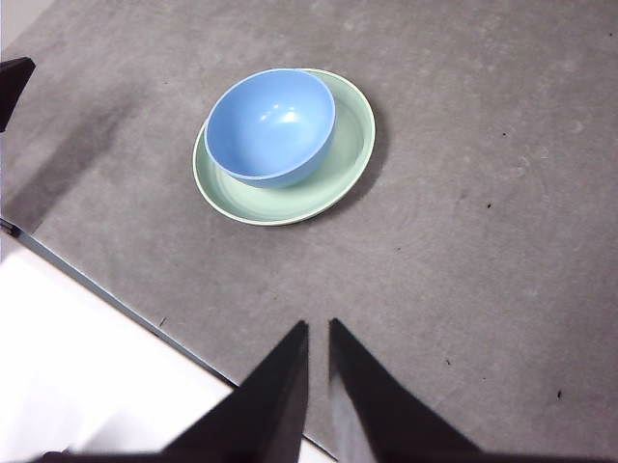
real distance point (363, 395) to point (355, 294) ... 31.5 cm
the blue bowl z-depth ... 47.7 cm
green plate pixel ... (340, 173)
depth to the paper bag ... Not in view
